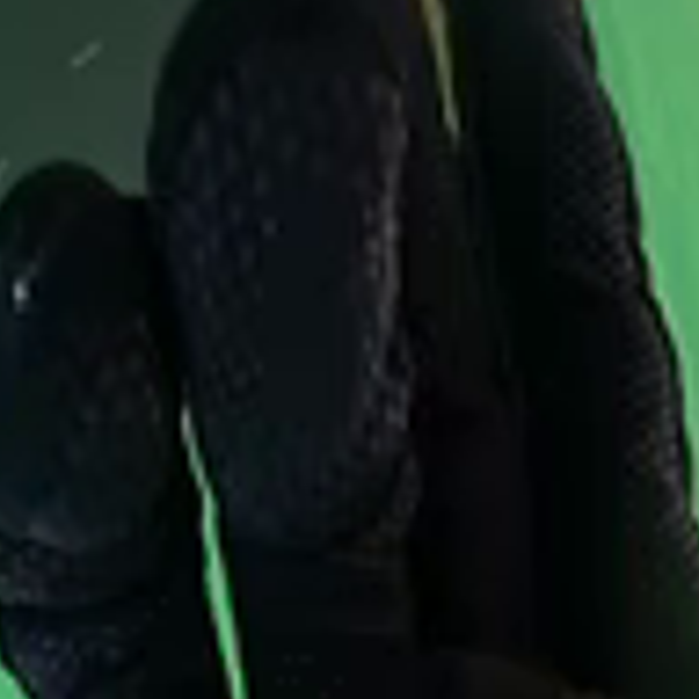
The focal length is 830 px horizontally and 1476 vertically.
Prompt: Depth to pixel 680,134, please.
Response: Roughly 1.055 m

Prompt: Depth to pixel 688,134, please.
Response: Roughly 1.063 m

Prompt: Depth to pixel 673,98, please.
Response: Roughly 1.066 m

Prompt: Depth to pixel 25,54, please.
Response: Roughly 0.199 m

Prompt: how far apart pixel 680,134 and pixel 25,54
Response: Roughly 1.002 m

